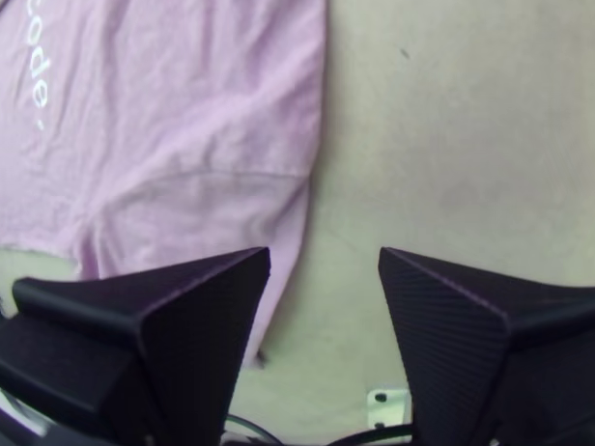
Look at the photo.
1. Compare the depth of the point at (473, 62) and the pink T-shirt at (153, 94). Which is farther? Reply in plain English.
Of the point at (473, 62) and the pink T-shirt at (153, 94), the one farther from the camera is the pink T-shirt at (153, 94).
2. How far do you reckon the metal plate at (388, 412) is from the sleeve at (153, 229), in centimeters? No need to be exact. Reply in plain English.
The sleeve at (153, 229) lies at a distance from the metal plate at (388, 412) of about 19 centimetres.
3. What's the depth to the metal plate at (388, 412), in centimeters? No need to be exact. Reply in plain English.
The metal plate at (388, 412) appears at a camera distance of 20 centimetres.
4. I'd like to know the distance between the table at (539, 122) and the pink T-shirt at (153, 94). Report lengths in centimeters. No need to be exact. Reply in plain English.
As the crow flies, the table at (539, 122) to the pink T-shirt at (153, 94) is 17 centimetres.
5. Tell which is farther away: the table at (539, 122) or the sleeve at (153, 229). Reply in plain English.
Measured from the camera, the farther of the table at (539, 122) and the sleeve at (153, 229) is the sleeve.
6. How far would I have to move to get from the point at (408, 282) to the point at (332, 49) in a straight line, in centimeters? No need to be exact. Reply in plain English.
The actual distance between the point at (408, 282) and the point at (332, 49) is close to 9 centimetres.
